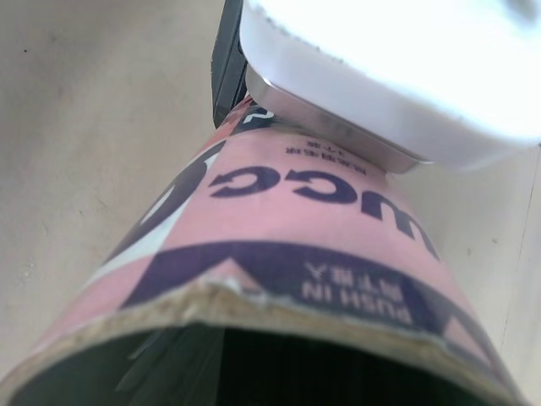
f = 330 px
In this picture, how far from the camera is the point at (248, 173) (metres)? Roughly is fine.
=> 0.07
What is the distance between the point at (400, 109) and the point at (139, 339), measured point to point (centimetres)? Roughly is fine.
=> 7
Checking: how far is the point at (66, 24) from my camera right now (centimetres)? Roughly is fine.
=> 16
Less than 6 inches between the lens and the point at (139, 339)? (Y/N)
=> Y
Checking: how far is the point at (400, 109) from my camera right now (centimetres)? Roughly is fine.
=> 6
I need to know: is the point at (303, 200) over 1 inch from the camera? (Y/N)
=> Y
